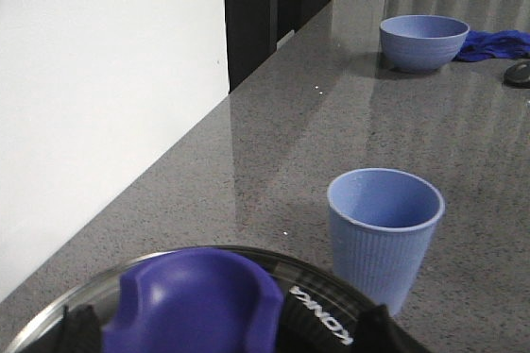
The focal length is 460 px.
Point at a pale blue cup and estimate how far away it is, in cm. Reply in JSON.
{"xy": [385, 211], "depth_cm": 39.2}
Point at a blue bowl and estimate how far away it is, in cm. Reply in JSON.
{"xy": [419, 42], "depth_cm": 76.6}
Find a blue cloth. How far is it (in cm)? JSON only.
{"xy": [509, 42], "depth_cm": 85.2}
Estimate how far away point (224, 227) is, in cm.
49.8
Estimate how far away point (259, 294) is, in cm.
15.7
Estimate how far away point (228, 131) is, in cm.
68.0
